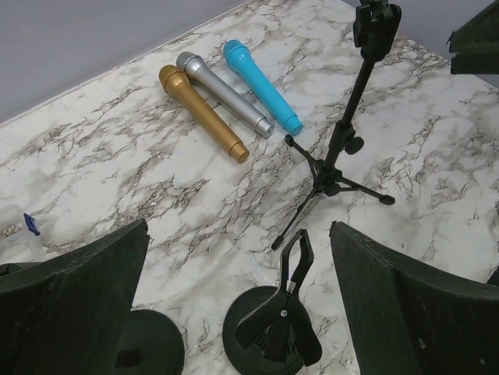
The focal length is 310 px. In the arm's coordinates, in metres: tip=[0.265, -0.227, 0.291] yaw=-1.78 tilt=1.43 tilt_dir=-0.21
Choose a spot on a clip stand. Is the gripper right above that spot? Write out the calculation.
Clip stand: at (269, 336)
Going straight down, the gripper lands at: (243, 318)
Error right in the image ≈ 0.018 m
Error up in the image ≈ -0.041 m
Image right, in the arm's axes = (cos(yaw), sin(yaw)) = (cos(-1.78), sin(-1.78)) = (-0.208, -0.978)
Image up, in the arm's axes = (-sin(yaw), cos(yaw)) = (0.978, -0.208)
Move = error right * image right + error up * image up = 0.018 * (-0.208, -0.978) + (-0.041) * (0.978, -0.208) = (-0.044, -0.009) m
Target = tip + move = (0.265, -0.227) + (-0.044, -0.009) = (0.221, -0.236) m
Distance to move = sqrt((-0.044)^2 + (-0.009)^2) = 0.045 m
Lined up (within 0.02 m)? 0.045 >= 0.02, so no
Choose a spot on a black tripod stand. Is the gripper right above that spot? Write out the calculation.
Black tripod stand: at (376, 23)
Going straight down, the gripper lands at: (243, 318)
Error right in the image ≈ 0.098 m
Error up in the image ≈ 0.160 m
Image right, in the arm's axes = (cos(yaw), sin(yaw)) = (cos(-1.78), sin(-1.78)) = (-0.208, -0.978)
Image up, in the arm's axes = (-sin(yaw), cos(yaw)) = (0.978, -0.208)
Move = error right * image right + error up * image up = 0.098 * (-0.208, -0.978) + 0.160 * (0.978, -0.208) = (0.136, -0.129) m
Target = tip + move = (0.265, -0.227) + (0.136, -0.129) = (0.401, -0.356) m
Distance to move = sqrt(0.136^2 + (-0.129)^2) = 0.187 m
Lined up (within 0.02 m)? 0.187 >= 0.02, so no
